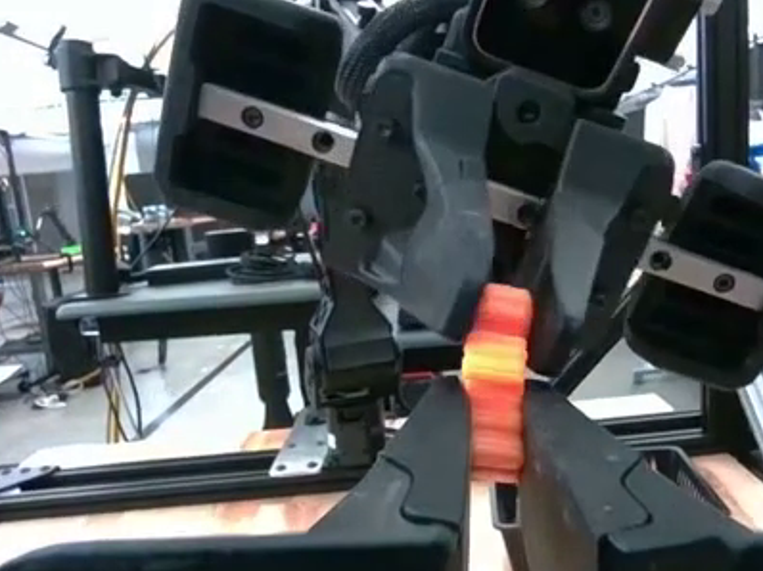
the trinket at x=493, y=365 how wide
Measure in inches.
0.4 in
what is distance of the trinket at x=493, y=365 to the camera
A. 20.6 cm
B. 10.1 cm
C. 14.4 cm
B
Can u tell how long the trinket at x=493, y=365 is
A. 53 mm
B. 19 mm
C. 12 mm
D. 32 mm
D
